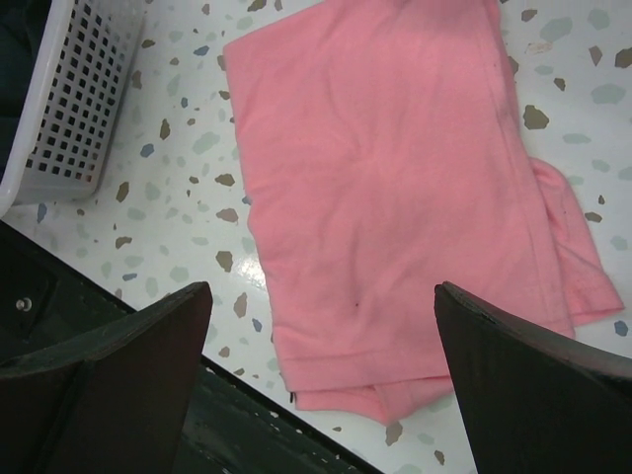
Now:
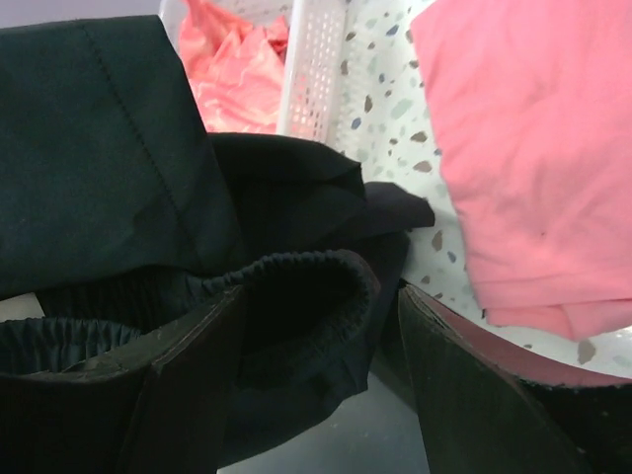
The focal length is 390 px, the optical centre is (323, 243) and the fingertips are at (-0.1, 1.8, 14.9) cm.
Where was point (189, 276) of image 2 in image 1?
out of view
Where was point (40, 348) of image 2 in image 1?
out of view
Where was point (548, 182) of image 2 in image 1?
[363, 248]
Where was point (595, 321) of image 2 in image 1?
[407, 401]
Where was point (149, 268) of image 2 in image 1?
out of view
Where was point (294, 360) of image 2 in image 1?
out of view
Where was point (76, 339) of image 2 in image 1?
out of view
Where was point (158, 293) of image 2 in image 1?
out of view
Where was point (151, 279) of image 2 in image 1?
out of view
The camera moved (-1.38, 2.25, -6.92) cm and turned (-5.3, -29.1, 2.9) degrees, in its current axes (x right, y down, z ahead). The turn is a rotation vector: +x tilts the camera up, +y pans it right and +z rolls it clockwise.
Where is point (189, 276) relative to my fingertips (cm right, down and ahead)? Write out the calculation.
In image 1: out of view, so can't triangulate
Estimated depth: about 14.4 cm
Right of the camera = (x - centre x) * depth / focal length = (189 - 323) * 14.4 / 390 = -4.9 cm
Down from the camera = (y - centre y) * depth / focal length = (276 - 243) * 14.4 / 390 = 1.2 cm
From the fingertips = (right, down, depth) - fingertips = (-4.9, 1.2, 14.4) - (-0.1, 1.8, 14.9) = (-4.8, -0.6, -0.5) cm
Would the fingertips close on that exact spot? maybe
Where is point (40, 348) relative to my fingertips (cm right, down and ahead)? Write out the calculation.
In image 1: out of view, so can't triangulate
Estimated depth: about 13.6 cm
Right of the camera = (x - centre x) * depth / focal length = (40 - 323) * 13.6 / 390 = -9.9 cm
Down from the camera = (y - centre y) * depth / focal length = (348 - 243) * 13.6 / 390 = 3.7 cm
From the fingertips = (right, down, depth) - fingertips = (-9.9, 3.7, 13.6) - (-0.1, 1.8, 14.9) = (-9.8, 1.9, -1.3) cm
Would the fingertips close on that exact spot? no
